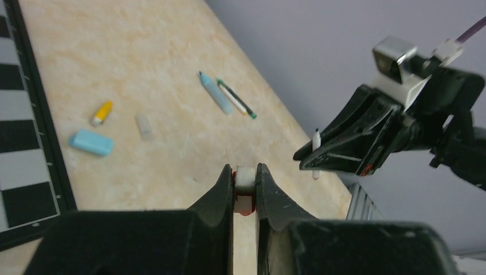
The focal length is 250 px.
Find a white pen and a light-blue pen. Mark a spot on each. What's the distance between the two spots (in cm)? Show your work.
White pen: pixel (316, 138), depth ≈ 30.2 cm
Light-blue pen: pixel (210, 85), depth ≈ 49.0 cm
Difference in the image plane ≈ 18.9 cm
Depth difference = 49.0 − 30.2 = 18.8 cm
Straight-line distance = √(difference in the image plane² + depth difference²) = √(18.9² + 18.8²) = 26.7 cm
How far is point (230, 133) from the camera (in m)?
0.48
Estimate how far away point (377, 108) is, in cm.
28.0
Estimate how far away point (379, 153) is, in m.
0.30
